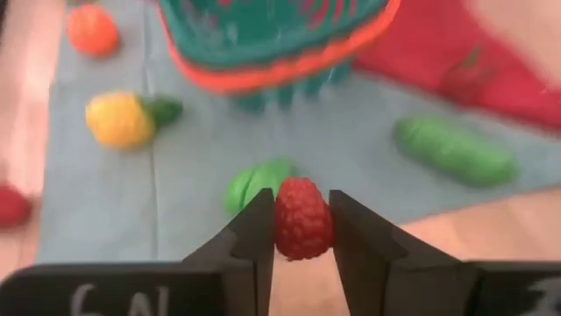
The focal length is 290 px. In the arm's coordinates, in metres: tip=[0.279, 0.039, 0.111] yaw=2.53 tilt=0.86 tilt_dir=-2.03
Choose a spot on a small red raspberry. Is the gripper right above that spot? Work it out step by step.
Small red raspberry: pixel (303, 219)
Going straight down, the gripper lands at: (307, 204)
Gap right in the image ≈ -0.001 m
Gap up in the image ≈ -0.009 m
Image right, in the arm's axes = (cos(yaw), sin(yaw)) = (cos(2.53), sin(2.53)) = (-0.819, 0.574)
Image up, in the arm's axes = (-sin(yaw), cos(yaw)) = (-0.574, -0.819)
Move = gap right × image right + gap up × image up = -0.001 × (-0.819, 0.574) + (-0.009) × (-0.574, -0.819) = (0.006, 0.007) m
Target = tip + move = (0.279, 0.039) + (0.006, 0.007) = (0.285, 0.046) m
Distance to move = √(0.006² + 0.007²) = 0.009 m
Lined up (within 0.02 m)? 0.009 < 0.02, so yes
